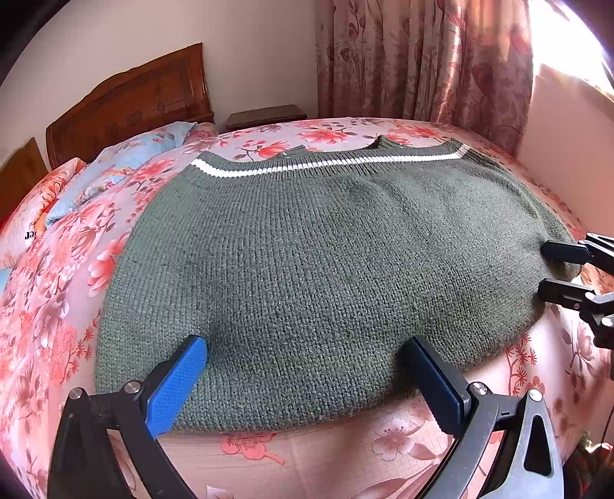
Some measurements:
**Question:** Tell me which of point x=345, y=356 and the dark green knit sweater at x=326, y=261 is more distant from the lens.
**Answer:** the dark green knit sweater at x=326, y=261

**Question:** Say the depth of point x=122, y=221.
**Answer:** approximately 221 millimetres

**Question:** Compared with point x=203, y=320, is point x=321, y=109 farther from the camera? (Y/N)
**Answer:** Y

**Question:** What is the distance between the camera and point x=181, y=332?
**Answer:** approximately 107 millimetres

